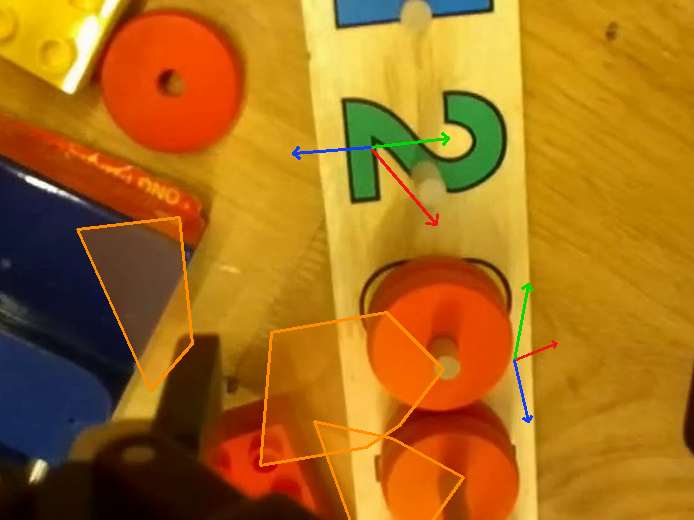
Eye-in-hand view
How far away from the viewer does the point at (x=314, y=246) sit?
25.0 centimeters.
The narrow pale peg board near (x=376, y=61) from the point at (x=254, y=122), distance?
3.8 centimeters.
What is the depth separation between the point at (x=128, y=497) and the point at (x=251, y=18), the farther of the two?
12.4 centimeters.
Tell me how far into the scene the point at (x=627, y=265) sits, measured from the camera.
25.3 centimeters.
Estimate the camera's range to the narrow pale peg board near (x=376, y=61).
22.4 centimeters.
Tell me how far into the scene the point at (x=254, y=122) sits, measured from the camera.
23.9 centimeters.
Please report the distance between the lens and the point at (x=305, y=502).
25.3 centimeters.
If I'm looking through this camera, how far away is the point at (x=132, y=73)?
22.4 centimeters.
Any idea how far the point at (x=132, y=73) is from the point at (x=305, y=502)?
12.9 centimeters.
